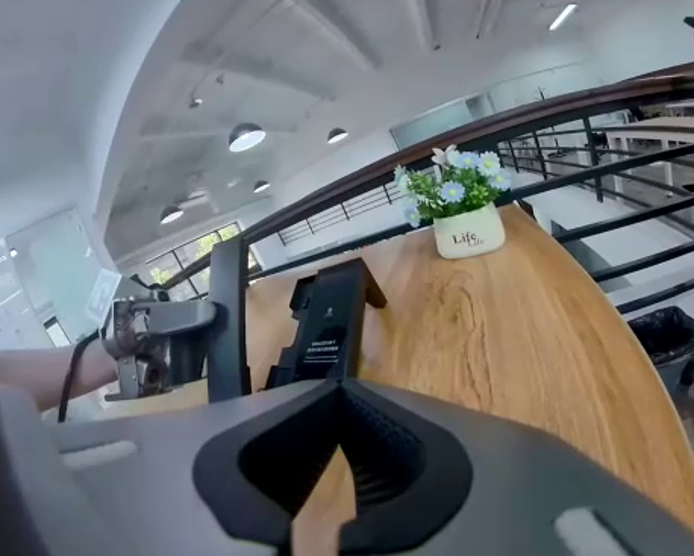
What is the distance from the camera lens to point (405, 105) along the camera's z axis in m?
4.877

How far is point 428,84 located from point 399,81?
70.8 cm

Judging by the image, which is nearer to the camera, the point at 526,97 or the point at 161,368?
the point at 161,368

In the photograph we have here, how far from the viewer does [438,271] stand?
1.266 feet

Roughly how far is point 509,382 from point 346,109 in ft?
21.631

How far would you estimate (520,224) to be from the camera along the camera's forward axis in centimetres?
38.8

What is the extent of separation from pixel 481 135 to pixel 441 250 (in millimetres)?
412

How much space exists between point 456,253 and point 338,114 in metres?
6.446

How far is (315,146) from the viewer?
5769 millimetres

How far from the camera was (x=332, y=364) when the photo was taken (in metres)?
0.228

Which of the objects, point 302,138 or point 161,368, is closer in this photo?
point 161,368

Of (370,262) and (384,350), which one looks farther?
(370,262)

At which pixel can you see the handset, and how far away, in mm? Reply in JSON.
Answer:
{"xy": [226, 314], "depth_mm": 220}

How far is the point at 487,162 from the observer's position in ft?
0.937

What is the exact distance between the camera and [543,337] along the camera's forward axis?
0.597 ft

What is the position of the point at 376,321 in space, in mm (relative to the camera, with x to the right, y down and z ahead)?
(44, 66, 341)

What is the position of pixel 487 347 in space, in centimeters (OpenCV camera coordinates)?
(14.2, 7.2, 20.9)

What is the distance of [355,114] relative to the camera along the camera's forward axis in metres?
5.197
